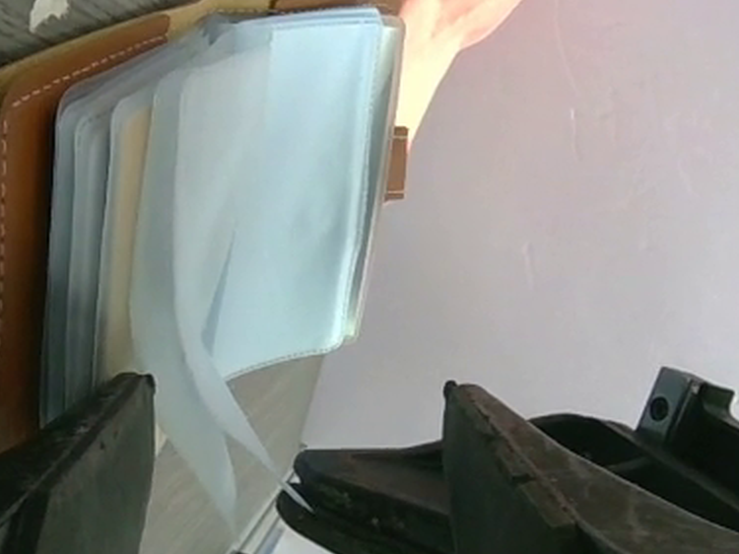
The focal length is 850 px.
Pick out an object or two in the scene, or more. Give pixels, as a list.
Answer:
- clear sleeves (282, 174)

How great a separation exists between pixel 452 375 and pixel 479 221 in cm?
12.0

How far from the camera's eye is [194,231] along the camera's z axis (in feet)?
0.517

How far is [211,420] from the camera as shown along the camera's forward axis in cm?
15.6

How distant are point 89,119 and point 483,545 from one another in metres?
0.080

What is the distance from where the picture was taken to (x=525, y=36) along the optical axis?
2.136 ft

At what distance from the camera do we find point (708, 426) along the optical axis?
20.3cm

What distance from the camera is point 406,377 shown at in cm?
66.7

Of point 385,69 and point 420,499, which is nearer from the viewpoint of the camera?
point 420,499

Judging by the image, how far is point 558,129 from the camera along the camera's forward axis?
65.1cm

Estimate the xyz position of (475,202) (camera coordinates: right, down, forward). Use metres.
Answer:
(0.079, -0.057, 0.656)

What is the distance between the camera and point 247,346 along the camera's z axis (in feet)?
0.680

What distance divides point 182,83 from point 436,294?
1.749 ft

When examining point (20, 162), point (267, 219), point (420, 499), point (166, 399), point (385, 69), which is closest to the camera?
point (20, 162)

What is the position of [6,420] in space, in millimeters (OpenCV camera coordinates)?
(-56, 22, 126)

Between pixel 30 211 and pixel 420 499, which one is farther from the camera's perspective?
pixel 420 499

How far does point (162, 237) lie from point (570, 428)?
116 mm

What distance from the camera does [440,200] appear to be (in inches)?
25.89
